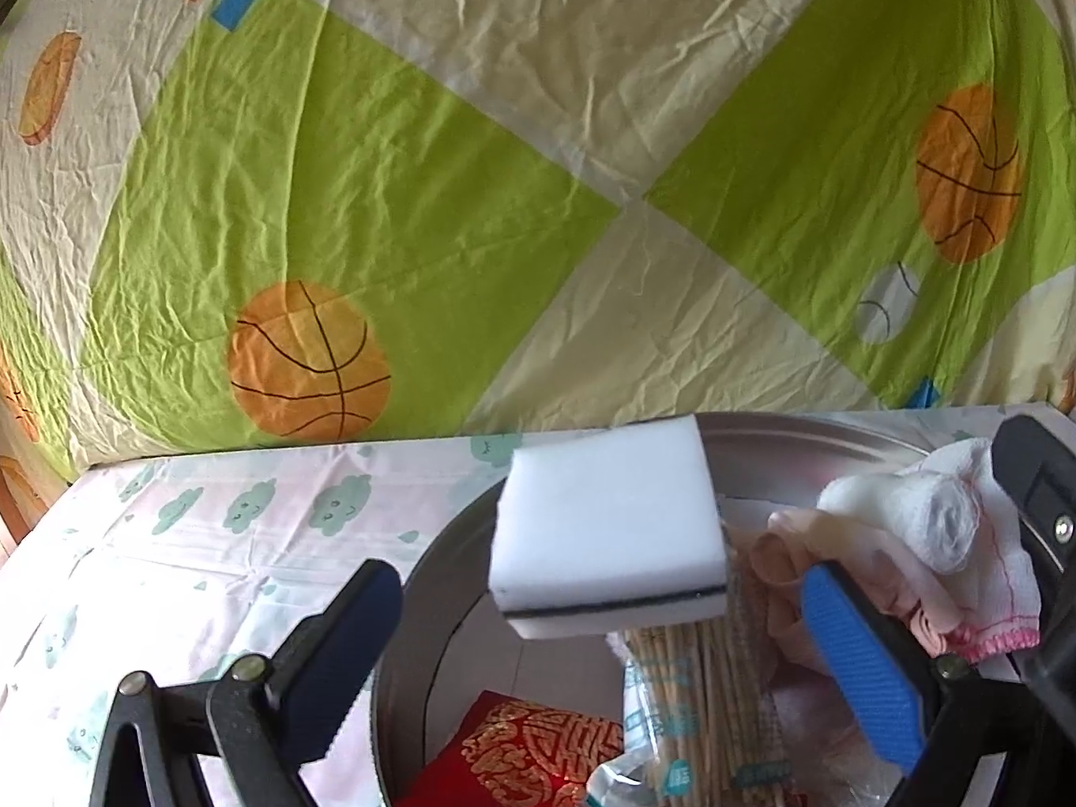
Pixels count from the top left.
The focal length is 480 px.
Planning a pinch grasp on the white foam sponge located at column 607, row 526: how wide is it? Answer in meters.
around 0.06 metres

Depth estimate for the white foam sponge located at column 607, row 526, please. Answer in meters.
around 0.12 metres

